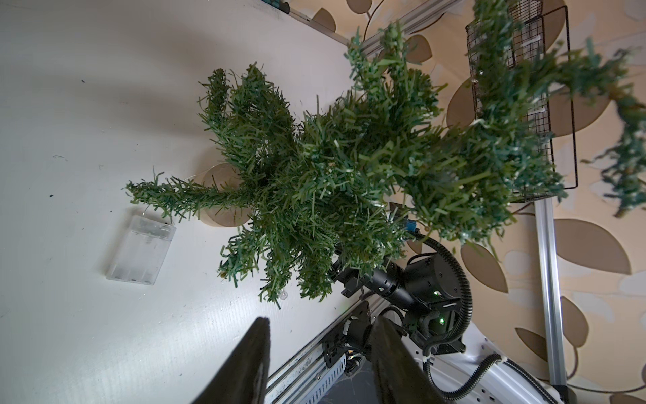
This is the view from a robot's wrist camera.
What's the z-distance of pixel <168, 27> from the camera?
13.6 in
At what distance from the camera does pixel <289, 313> appear?
18.8 in
How do pixel <243, 143> and pixel <80, 182> compare, which is closer to the camera?
Pixel <243, 143>
Please compute the straight-line distance between pixel <80, 182> and pixel <58, 88>.
4.1 in
Compute the norm of the vector from pixel <289, 313> to pixel <276, 203>.
13.3 in
Depth-wise, which is further back, pixel <276, 203> or pixel <465, 138>?
Pixel <276, 203>
